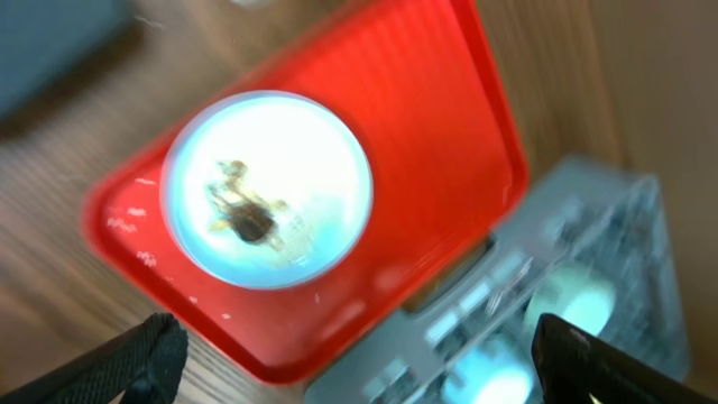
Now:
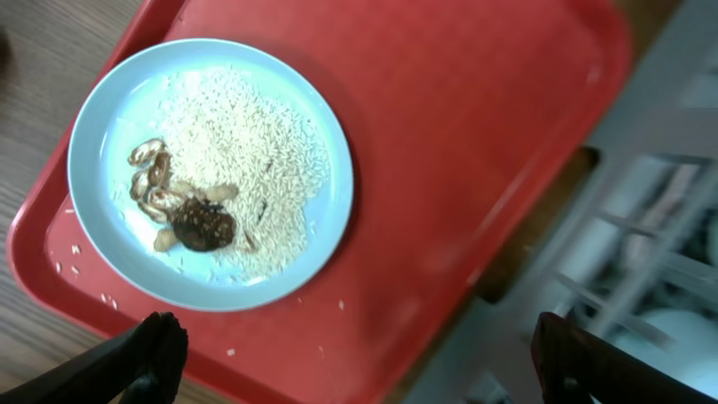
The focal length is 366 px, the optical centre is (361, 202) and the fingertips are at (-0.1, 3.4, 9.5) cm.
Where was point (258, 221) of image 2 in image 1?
[291, 231]
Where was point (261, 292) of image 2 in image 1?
[273, 279]
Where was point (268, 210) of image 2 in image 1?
[301, 225]
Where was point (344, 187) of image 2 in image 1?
[360, 217]
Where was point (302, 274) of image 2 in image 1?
[306, 274]
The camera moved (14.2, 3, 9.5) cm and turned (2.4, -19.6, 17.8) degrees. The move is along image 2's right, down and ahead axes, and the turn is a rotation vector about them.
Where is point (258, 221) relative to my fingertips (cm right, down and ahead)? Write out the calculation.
Match in image 1: (291, 231)
Lens distortion: small
With the camera's turn undone = (291, 231) rotated by (-2.4, 19.6, -17.8) degrees = (430, 247)
Disparity in x = 430 - 258 = 172 px
Pixels from centre = 430 - 361 = 69 px
Depth = (focal length * move right - pixels from centre * move ahead) / disparity = (366 * 14.2 - 69 * 9.5) / 172 = (5197.2 - 655.5) / 172 = 4541.7 / 172 = 26.4 cm
Right of the camera = (x - centre x) * depth / focal length = (258 - 361) * 26.4 / 366 = -7.4 cm
Down from the camera = (y - centre y) * depth / focal length = (221 - 202) * 26.4 / 366 = 1.4 cm
From the fingertips = (right, down, depth) - fingertips = (-7.4, 1.4, 26.4) - (-0.1, 3.4, 9.5) = (-7.3, -2.0, 16.9) cm
If I closed now, would that point be between the fingertips? no
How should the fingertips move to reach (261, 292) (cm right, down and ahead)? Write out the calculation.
Match in image 1: (273, 279)
Lens distortion: small
With the camera's turn undone = (273, 279) rotated by (-2.4, 19.6, -17.8) degrees = (428, 298)
Disparity in x = 428 - 261 = 167 px
Pixels from centre = 428 - 361 = 67 px
Depth = (focal length * move right - pixels from centre * move ahead) / disparity = (366 * 14.2 - 67 * 9.5) / 167 = (5197.2 - 636.5) / 167 = 4560.7 / 167 = 27.3 cm
Right of the camera = (x - centre x) * depth / focal length = (261 - 361) * 27.3 / 366 = -7.5 cm
Down from the camera = (y - centre y) * depth / focal length = (292 - 202) * 27.3 / 366 = 6.7 cm
From the fingertips = (right, down, depth) - fingertips = (-7.5, 6.7, 27.3) - (-0.1, 3.4, 9.5) = (-7.4, 3.3, 17.8) cm
If I closed now, would that point be between the fingertips? no
